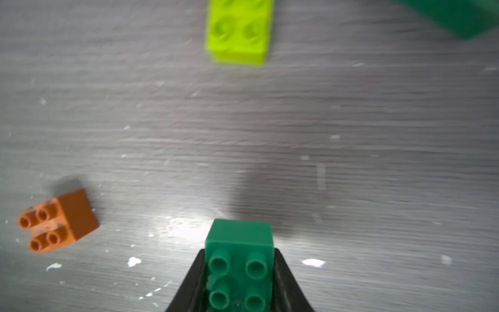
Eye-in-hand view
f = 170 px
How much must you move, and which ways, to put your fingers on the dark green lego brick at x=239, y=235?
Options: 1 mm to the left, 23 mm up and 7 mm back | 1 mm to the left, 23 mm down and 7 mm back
1 mm to the left, 23 mm up and 7 mm back
